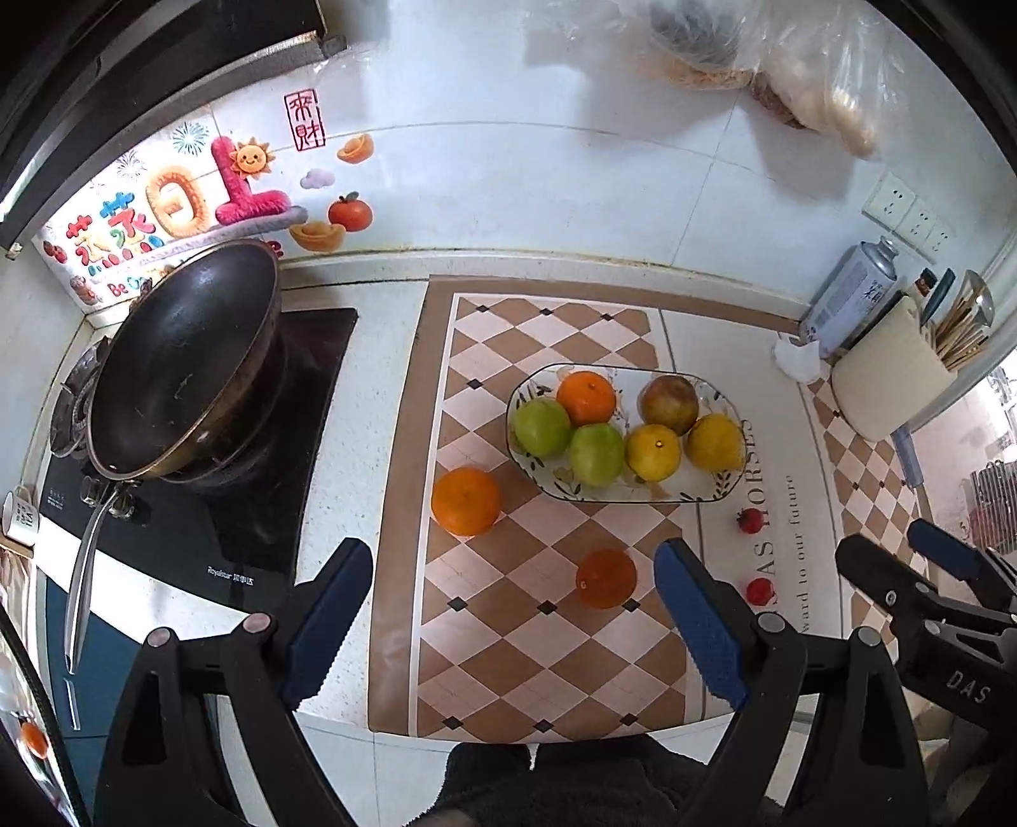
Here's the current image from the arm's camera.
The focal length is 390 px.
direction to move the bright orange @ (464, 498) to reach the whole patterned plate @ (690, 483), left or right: right
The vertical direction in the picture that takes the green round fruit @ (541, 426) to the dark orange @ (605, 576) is down.
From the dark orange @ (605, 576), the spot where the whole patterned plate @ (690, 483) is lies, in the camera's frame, 11.3 centimetres right, 6.7 centimetres up and 7.7 centimetres forward.
